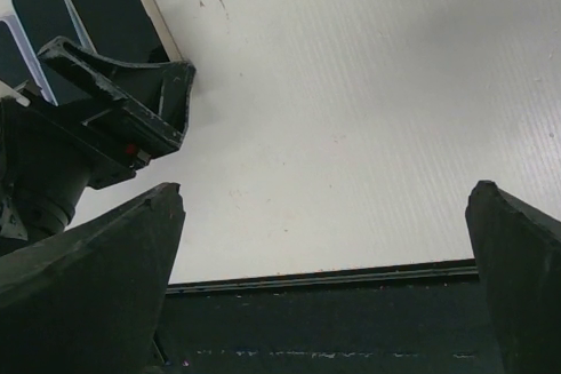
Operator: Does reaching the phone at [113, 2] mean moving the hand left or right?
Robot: Left.
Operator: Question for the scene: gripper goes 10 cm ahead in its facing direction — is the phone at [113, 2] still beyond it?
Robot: Yes.
